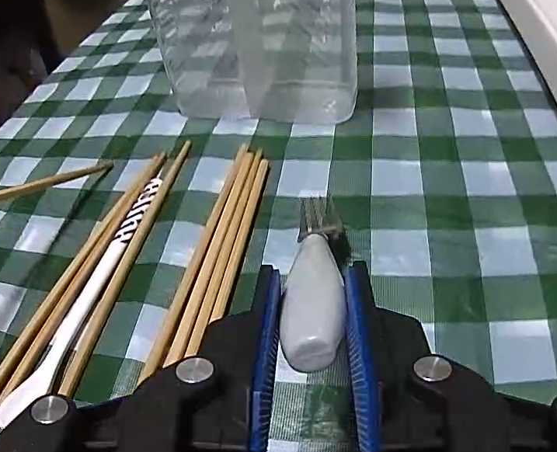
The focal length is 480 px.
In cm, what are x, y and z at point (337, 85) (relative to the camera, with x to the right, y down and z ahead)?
(4.0, -9.6, 31.4)

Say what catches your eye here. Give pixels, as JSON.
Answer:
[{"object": "clear divided plastic holder", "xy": [250, 22]}, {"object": "fork", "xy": [312, 317]}]

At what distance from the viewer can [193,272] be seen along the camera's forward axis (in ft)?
0.824

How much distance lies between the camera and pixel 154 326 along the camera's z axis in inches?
9.18

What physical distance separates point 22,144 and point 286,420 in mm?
324

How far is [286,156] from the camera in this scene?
0.313m

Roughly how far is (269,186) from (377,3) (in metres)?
0.300

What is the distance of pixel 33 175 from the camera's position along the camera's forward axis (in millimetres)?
336

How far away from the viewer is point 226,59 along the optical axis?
0.319 m

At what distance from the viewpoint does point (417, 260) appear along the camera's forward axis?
0.241 m

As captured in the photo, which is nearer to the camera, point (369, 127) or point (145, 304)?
point (145, 304)

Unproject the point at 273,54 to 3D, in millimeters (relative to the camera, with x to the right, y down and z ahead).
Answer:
(-4, -115, 307)

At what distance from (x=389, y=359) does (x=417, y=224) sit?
18.1 cm

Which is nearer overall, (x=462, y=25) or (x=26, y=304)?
(x=26, y=304)

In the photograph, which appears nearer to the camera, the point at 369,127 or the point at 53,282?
the point at 53,282

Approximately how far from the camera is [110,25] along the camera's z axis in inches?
21.23

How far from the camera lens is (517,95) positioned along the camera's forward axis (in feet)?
1.074

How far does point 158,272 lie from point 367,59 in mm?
255
